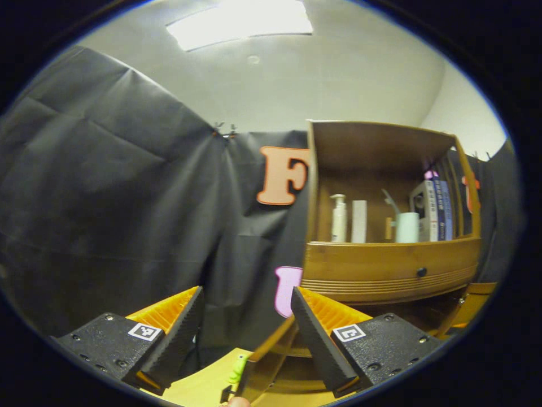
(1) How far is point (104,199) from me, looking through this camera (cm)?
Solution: About 30.1 cm.
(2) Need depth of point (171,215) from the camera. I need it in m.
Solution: About 0.505 m.
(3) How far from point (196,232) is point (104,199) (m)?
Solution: About 0.337 m.
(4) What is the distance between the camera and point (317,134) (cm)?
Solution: About 56.2 cm.
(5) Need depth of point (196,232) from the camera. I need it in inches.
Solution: About 22.7 in.
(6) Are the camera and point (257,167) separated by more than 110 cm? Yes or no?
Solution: No.
